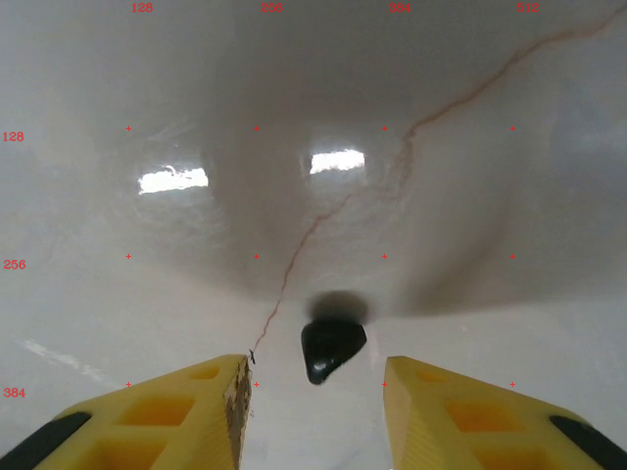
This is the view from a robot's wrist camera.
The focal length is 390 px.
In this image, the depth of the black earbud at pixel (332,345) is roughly ninety-four millimetres.
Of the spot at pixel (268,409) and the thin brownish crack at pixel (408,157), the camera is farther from the spot at pixel (268,409).
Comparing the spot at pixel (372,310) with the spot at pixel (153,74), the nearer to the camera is the spot at pixel (153,74).
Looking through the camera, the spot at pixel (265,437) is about one hundred seventy-seven millimetres away.
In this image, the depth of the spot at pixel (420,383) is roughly seventy-four millimetres.
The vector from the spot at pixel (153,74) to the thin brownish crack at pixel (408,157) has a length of forty-four millimetres.
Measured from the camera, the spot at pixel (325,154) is sixty-seven millimetres away.
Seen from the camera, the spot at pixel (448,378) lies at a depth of seventy-seven millimetres.
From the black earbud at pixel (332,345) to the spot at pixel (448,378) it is twenty-eight millimetres.
